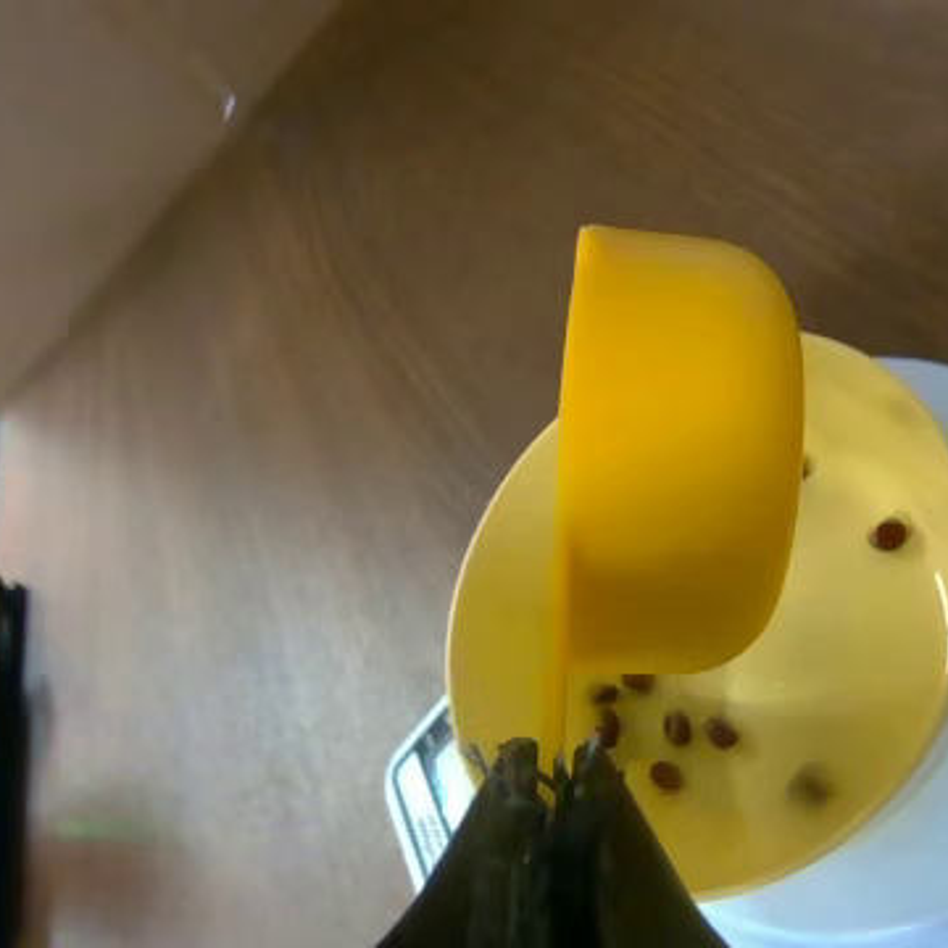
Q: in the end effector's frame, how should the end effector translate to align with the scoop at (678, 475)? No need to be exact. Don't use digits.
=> right one inch; up one inch
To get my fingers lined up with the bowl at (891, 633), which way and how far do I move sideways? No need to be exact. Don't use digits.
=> right three inches
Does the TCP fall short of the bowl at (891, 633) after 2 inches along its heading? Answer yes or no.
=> yes
